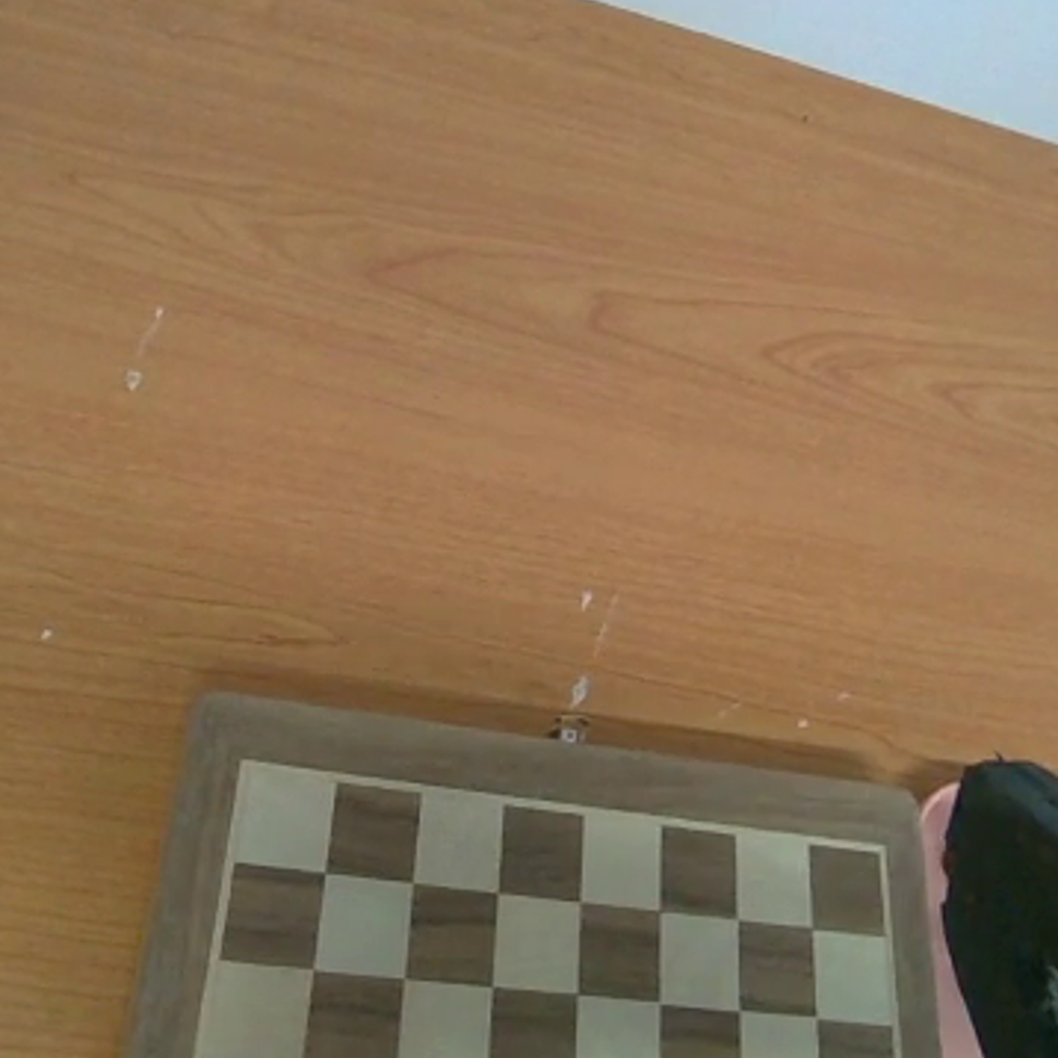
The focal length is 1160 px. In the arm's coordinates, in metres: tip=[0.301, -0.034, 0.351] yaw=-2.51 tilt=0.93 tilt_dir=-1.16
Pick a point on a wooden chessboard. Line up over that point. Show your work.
Wooden chessboard: pixel (424, 920)
Where the gripper would land: (184, 951)
Error right in the image ≈ 0.078 m
Error up in the image ≈ 0.011 m
Image right, in the arm's axes = (cos(yaw), sin(yaw)) = (cos(-2.51), sin(-2.51)) = (-0.807, -0.590)
Image up, in the arm's axes = (-sin(yaw), cos(yaw)) = (0.590, -0.807)
Move = error right · image right + error up · image up = 0.078 · (-0.807, -0.590) + 0.011 · (0.590, -0.807) = (-0.056, -0.055) m
Target = tip + move = (0.301, -0.034) + (-0.056, -0.055) = (0.245, -0.089) m
Distance to move = √((-0.056)² + (-0.055)²) = 0.078 m
Lined up before moving (within 0.02 m)? 0.078 ≥ 0.02, so no
